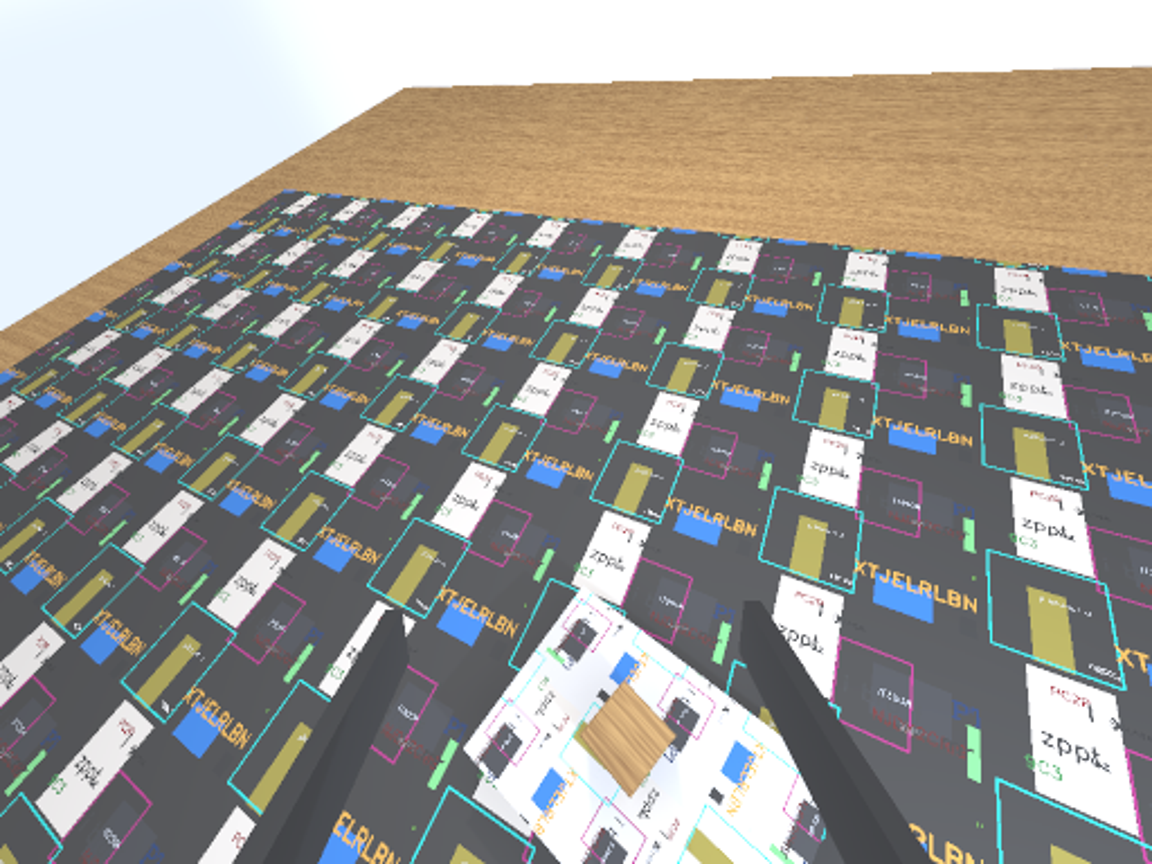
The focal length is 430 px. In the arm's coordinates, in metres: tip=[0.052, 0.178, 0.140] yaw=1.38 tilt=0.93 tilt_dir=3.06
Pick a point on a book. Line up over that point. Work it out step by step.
Book: pixel (689, 795)
Where the gripper would land if lowered straight down: (618, 695)
Gap right in the image ≈ 0.040 m
Gap up in the image ≈ -0.054 m
Image right, in the arm's axes = (cos(yaw), sin(yaw)) = (cos(1.38), sin(1.38)) = (0.190, 0.982)
Image up, in the arm's axes = (-sin(yaw), cos(yaw)) = (-0.982, 0.190)
Move = gap right × image right + gap up × image up = 0.040 × (0.190, 0.982) + (-0.054) × (-0.982, 0.190) = (0.061, 0.029) m
Target = tip + move = (0.052, 0.178) + (0.061, 0.029) = (0.113, 0.207) m
Distance to move = √(0.061² + 0.029²) = 0.068 m
Already lined up (within 0.02 m)? 0.068 ≥ 0.02, so no
